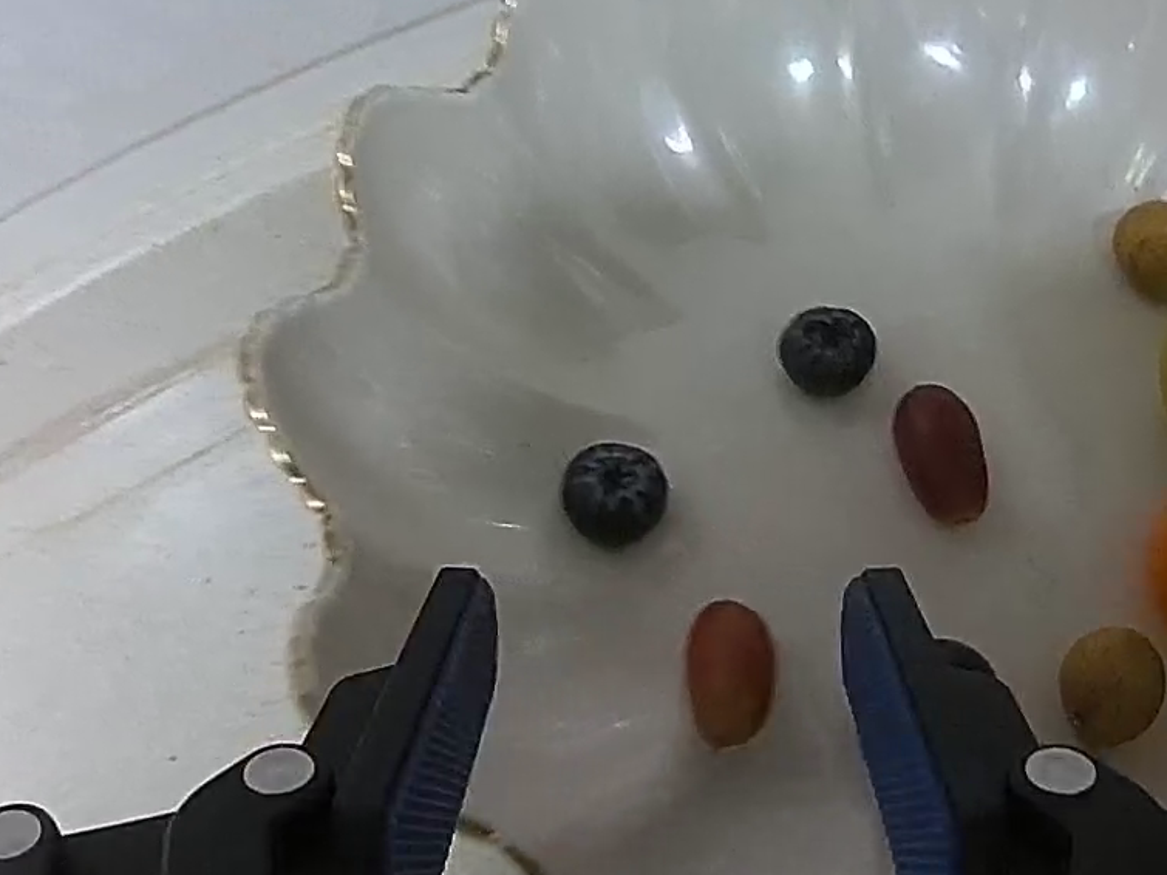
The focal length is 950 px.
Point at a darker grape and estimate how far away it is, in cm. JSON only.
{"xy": [939, 453], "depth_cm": 19.7}
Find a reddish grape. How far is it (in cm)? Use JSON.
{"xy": [730, 670], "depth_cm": 16.8}
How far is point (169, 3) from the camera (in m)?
0.186
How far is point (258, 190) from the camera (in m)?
0.223
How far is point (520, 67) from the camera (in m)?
0.217
